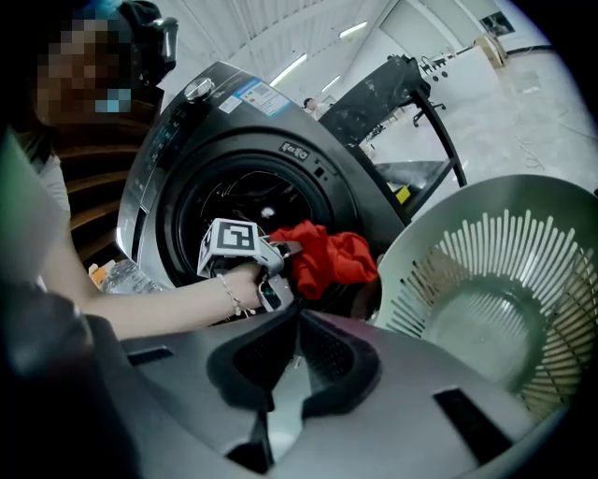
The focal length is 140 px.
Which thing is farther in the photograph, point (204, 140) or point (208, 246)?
point (204, 140)

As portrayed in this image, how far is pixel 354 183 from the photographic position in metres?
0.290

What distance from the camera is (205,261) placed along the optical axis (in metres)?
0.167

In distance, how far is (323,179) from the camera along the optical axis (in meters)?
0.281

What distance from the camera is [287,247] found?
9.49 inches

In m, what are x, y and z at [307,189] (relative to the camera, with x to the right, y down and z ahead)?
(0.013, -0.108, 0.287)

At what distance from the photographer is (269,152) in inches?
9.72

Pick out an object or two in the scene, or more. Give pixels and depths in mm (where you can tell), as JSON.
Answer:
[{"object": "washing machine", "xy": [201, 132], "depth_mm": 201}, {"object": "pale green laundry basket", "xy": [495, 272]}, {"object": "small badge", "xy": [294, 151], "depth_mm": 253}]

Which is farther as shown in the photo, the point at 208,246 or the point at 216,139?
the point at 216,139

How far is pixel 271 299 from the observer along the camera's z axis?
19.4cm

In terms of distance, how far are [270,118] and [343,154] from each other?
0.166 meters

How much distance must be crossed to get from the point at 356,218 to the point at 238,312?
29.9 cm

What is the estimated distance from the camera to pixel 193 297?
0.452 feet

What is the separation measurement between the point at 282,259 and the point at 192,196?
0.240m

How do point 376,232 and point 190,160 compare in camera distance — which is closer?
point 190,160

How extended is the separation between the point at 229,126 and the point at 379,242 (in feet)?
1.429

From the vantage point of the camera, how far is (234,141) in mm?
226

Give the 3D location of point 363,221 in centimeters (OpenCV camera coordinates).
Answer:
(14.7, -4.7, 32.0)
